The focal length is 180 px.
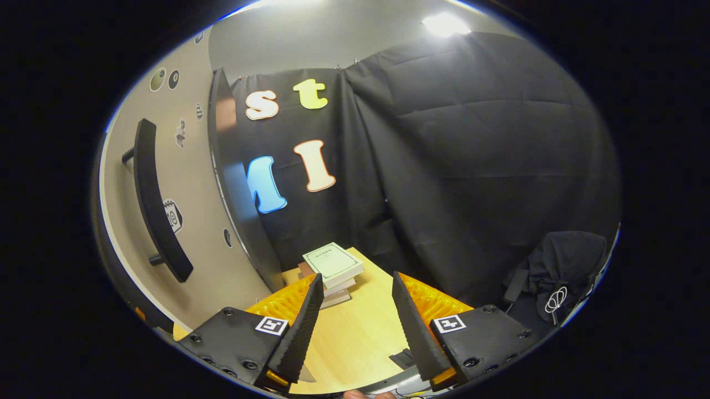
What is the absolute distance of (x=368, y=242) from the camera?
3.292 ft

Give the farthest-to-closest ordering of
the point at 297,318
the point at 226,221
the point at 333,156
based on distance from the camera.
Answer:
the point at 333,156 → the point at 226,221 → the point at 297,318

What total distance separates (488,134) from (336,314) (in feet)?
2.97

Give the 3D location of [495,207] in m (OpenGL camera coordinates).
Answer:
(0.551, -0.016, -0.546)

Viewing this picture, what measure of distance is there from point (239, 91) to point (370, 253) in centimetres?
132.2

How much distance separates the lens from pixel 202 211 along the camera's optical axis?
0.19 m

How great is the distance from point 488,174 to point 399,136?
44.9 centimetres

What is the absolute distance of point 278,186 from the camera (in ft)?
2.57

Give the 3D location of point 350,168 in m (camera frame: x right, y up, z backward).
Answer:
(-0.029, 0.214, -0.932)

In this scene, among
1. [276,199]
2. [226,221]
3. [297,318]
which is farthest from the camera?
[276,199]

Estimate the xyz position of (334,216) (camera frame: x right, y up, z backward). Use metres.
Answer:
(-0.112, -0.076, -0.934)

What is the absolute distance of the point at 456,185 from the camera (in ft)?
2.11

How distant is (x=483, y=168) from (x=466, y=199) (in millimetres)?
164

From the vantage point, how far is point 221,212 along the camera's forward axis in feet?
0.88

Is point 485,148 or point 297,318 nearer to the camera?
point 297,318

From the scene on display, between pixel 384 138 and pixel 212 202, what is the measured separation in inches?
30.93

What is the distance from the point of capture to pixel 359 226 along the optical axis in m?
0.98

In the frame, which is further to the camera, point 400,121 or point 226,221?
point 400,121

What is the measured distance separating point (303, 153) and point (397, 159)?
0.47 metres

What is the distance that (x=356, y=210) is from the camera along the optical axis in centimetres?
95.8

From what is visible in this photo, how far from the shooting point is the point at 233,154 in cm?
41.7

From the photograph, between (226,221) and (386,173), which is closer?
(226,221)

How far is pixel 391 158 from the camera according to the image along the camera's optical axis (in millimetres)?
817
